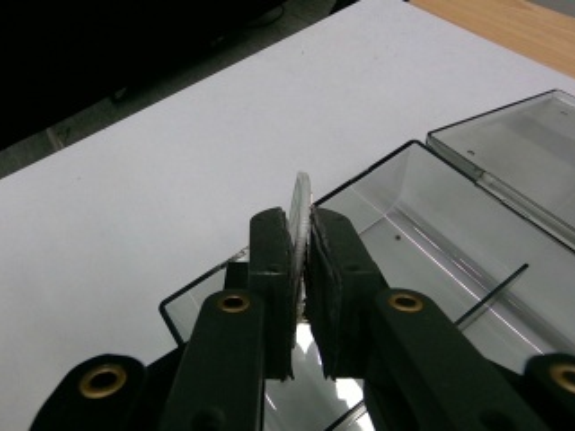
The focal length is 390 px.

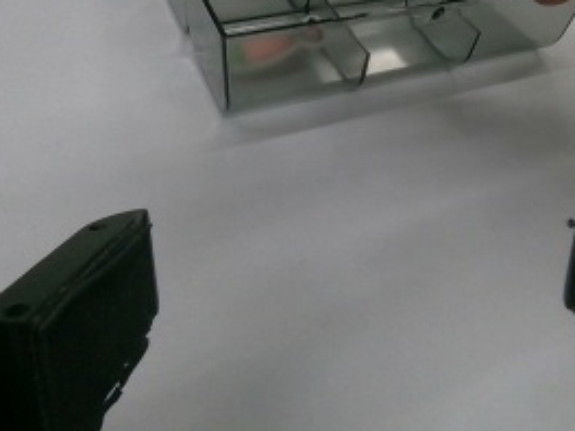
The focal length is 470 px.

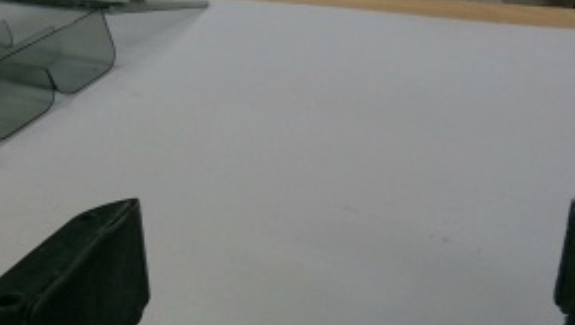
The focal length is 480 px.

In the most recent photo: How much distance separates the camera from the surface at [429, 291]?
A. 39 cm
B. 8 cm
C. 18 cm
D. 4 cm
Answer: C.
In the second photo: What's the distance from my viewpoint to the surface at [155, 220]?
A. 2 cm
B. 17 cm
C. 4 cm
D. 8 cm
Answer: B.
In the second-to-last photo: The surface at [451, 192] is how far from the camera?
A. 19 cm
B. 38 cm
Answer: A.
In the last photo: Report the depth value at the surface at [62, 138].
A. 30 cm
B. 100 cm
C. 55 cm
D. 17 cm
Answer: A.
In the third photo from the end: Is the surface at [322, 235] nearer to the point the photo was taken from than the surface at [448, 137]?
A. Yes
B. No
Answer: A.
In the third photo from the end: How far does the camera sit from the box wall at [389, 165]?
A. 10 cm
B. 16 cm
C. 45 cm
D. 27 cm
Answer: B.
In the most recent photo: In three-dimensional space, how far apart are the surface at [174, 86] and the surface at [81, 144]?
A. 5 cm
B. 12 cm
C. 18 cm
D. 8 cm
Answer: D.
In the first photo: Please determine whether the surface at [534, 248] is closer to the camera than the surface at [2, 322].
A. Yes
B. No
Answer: A.
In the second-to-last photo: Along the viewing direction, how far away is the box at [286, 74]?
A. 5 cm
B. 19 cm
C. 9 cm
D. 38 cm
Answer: B.
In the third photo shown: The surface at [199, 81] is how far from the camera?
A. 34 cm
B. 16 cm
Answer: A.
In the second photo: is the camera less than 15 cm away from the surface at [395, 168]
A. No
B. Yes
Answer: A.
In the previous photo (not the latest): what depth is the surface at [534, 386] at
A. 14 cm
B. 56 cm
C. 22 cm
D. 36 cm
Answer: A.
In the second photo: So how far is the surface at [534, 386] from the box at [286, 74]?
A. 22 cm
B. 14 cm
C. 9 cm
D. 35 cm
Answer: B.
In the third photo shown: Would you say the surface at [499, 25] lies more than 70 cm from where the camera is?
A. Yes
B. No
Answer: B.
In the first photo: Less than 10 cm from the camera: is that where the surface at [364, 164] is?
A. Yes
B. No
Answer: B.
